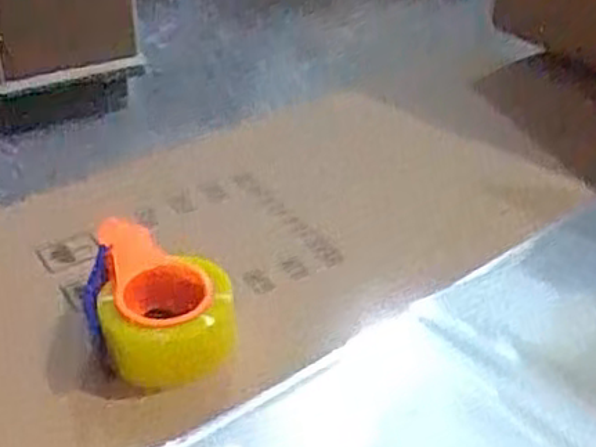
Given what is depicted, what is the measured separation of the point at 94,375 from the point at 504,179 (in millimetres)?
445

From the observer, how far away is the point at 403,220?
2.998ft

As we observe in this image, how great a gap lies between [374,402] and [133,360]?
0.626 feet

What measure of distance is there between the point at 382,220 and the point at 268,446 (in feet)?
1.050

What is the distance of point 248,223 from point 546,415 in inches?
13.71

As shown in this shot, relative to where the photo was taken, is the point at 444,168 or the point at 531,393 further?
the point at 444,168

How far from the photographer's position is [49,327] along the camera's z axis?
858mm

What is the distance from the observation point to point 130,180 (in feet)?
3.399

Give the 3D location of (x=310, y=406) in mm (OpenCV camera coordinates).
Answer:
(9, 137, 683)

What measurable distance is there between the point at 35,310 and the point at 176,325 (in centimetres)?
22.0

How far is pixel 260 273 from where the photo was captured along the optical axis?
854mm

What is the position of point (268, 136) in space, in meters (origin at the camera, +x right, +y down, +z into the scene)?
(-0.033, -0.097, 1.023)

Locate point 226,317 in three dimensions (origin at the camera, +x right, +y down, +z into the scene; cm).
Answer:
(-5.7, 7.5, 72.3)

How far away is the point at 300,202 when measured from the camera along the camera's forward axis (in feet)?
3.017

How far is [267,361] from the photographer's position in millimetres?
863

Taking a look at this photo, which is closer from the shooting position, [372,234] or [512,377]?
[512,377]

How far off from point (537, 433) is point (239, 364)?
295 mm

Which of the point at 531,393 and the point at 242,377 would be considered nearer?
the point at 531,393

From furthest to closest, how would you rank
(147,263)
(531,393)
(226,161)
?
(226,161), (147,263), (531,393)

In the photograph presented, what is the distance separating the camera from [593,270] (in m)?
0.824

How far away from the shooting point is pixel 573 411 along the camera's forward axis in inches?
27.72

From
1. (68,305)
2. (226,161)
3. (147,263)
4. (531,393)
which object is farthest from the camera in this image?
(226,161)

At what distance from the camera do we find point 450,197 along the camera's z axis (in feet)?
3.035
